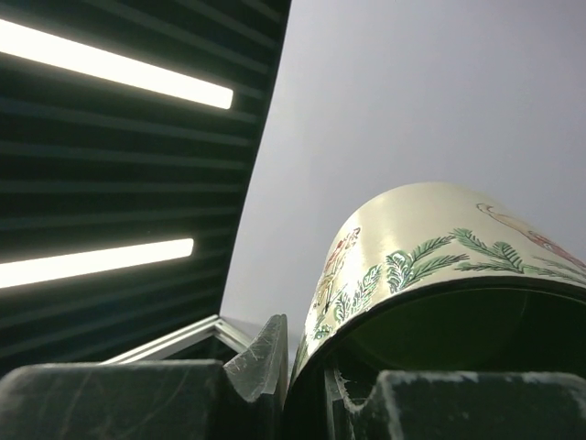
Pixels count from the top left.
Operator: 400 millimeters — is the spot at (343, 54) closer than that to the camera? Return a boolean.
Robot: False
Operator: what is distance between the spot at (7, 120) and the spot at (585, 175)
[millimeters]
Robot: Approx. 2234 millimeters.
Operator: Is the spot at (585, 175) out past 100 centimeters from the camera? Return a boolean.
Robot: False
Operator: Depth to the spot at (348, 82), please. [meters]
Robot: Approx. 0.700 meters.
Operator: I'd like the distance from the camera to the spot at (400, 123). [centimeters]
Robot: Approx. 65.5 centimeters.
